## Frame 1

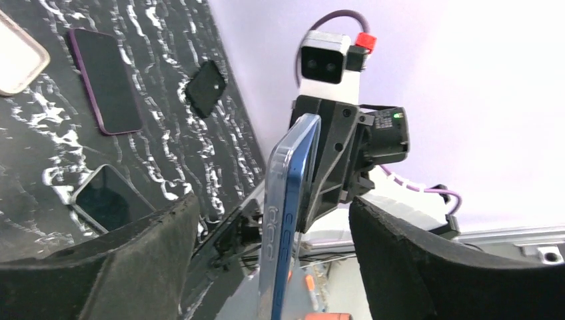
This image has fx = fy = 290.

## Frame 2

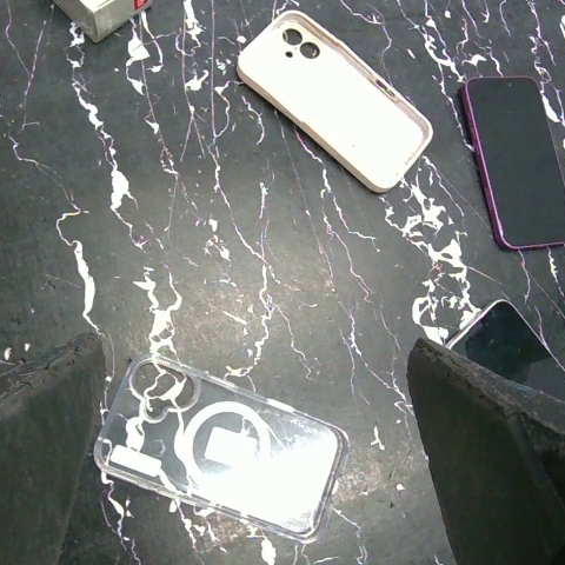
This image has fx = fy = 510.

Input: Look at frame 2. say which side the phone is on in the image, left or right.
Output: right
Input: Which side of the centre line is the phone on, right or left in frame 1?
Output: left
